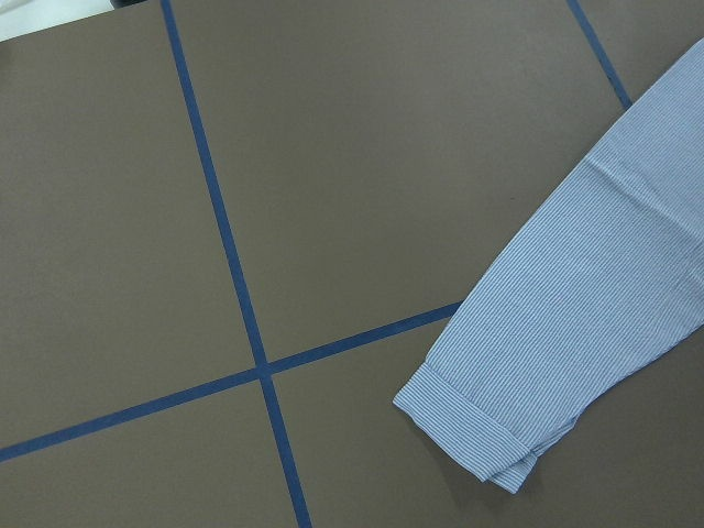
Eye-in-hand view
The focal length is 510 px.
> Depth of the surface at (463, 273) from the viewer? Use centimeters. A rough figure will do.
45 cm
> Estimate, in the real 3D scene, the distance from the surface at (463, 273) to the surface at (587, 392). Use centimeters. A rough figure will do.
14 cm
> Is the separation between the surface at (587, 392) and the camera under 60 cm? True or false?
True
